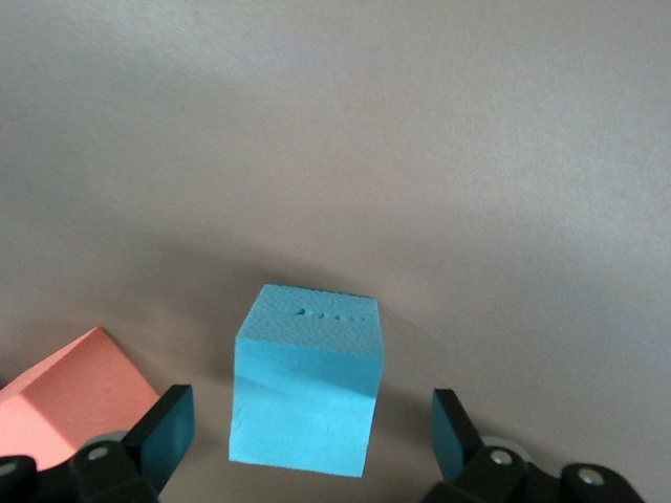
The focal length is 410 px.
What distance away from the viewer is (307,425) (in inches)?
6.61

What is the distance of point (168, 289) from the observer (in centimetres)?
21.5

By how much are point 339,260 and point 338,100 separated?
0.253ft

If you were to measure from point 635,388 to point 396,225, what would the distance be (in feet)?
0.55

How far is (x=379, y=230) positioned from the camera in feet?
0.67

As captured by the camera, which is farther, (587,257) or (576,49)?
(587,257)

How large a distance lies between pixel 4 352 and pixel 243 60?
21.0 cm

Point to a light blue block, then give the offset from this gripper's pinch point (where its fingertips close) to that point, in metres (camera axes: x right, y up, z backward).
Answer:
(306,379), offset (-0.002, 0.013, 0.002)

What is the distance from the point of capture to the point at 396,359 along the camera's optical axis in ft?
0.74

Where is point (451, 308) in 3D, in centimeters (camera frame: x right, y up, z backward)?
(6.0, -2.8, -21.5)

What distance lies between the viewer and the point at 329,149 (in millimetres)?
193

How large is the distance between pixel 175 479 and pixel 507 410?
207mm

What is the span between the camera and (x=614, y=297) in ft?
0.69

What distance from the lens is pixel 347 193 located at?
0.20 meters

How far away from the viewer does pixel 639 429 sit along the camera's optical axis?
0.769ft

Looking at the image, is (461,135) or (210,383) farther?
(210,383)

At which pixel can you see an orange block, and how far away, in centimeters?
(64, 397), 18.2 centimeters

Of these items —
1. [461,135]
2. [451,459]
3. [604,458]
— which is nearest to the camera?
[451,459]

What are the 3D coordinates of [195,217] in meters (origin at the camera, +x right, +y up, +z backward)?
(-0.072, 0.019, -0.204)
